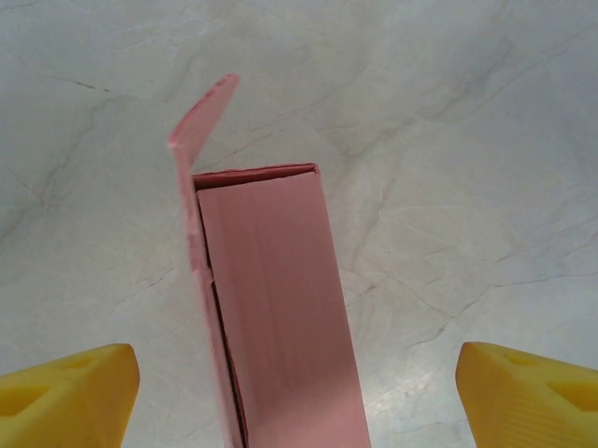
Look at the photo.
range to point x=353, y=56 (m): 0.23
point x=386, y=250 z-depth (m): 0.23
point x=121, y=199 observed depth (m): 0.20
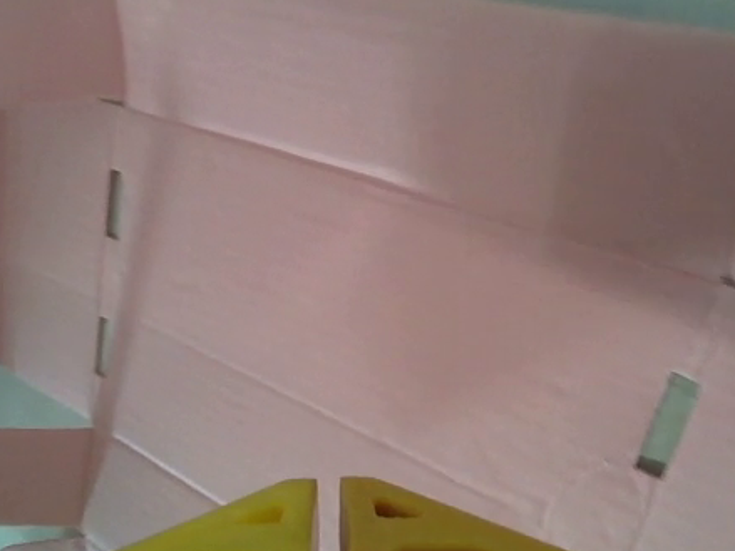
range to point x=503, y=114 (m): 0.13
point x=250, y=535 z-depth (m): 0.07
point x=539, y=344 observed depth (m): 0.13
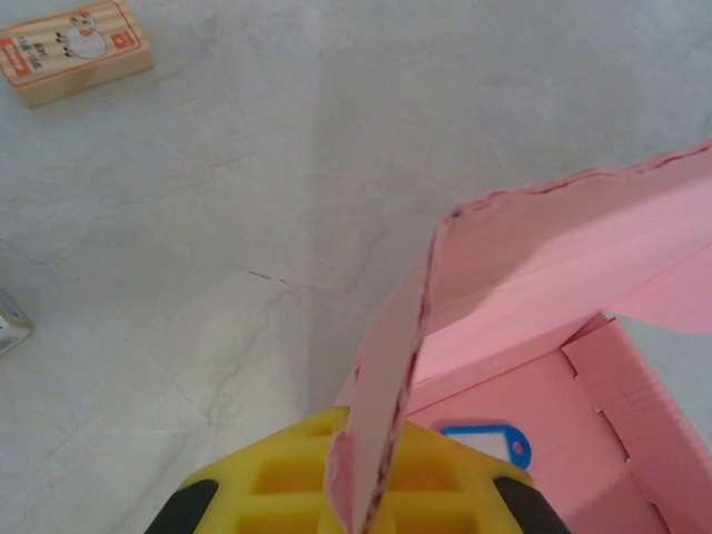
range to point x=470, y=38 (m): 0.27
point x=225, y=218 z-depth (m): 0.21
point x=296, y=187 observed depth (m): 0.22
